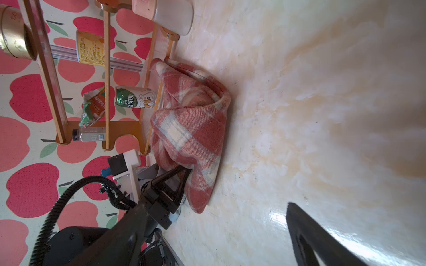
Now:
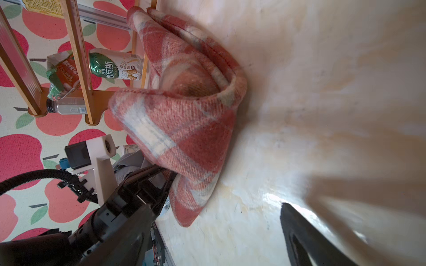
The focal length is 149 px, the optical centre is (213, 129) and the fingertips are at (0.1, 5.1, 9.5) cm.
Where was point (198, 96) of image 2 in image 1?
[203, 105]
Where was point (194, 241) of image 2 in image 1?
[205, 228]
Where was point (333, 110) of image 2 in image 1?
[275, 97]
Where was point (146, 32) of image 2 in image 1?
[166, 75]
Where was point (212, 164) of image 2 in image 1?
[213, 147]
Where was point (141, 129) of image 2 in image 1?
[171, 130]
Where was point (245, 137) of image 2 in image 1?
[236, 125]
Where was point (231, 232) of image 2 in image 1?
[234, 198]
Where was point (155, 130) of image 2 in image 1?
[180, 128]
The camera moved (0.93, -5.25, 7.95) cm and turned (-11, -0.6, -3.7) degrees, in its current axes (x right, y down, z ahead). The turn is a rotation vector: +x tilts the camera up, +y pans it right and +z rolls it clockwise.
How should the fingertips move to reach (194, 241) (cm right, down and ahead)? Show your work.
Match in image 1: (205, 228)
Lens distortion: small
Corrected for the turn = (205, 228) rotated by (11, 0.6, 3.7) degrees = (202, 190)
Disparity in y = 190 - 241 = -51 px
Pixels from centre = 190 - 129 = 61 px
Depth = (focal length · move down - pixels from centre · move ahead) / disparity = (149 · (-5.25) - 61 · 7.95) / (-51) = (-782.25 - 484.95) / (-51) = -1267.2 / (-51) = 24.8 cm
Right of the camera ≈ -3.2 cm
Down from the camera ≈ 17.4 cm
Offset = (right, down, depth) - fingertips = (-3.2, 17.4, 24.8) - (0.1, 5.1, 9.5) = (-3.3, 12.3, 15.3) cm
Between the fingers? no
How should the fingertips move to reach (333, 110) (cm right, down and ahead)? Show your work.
Match in image 1: (275, 97)
Lens distortion: small
Corrected for the turn = (275, 97) rotated by (11, 0.6, 3.7) degrees = (284, 70)
Disparity in x = 284 - 333 = -49 px
Pixels from centre = 284 - 213 = 71 px
Depth = (focal length · move right - pixels from centre · move ahead) / disparity = (149 · 0.93 - 71 · 7.95) / (-49) = (138.57 - 564.45) / (-49) = -425.88 / (-49) = 8.7 cm
Right of the camera = (x - centre x) · depth / focal length = (333 - 213) · 8.7 / 149 = 7.0 cm
Down from the camera = (y - centre y) · depth / focal length = (110 - 129) · 8.7 / 149 = -1.1 cm
Offset = (right, down, depth) - fingertips = (7.0, -1.1, 8.7) - (0.1, 5.1, 9.5) = (6.9, -6.2, -0.8) cm
Between the fingers? no
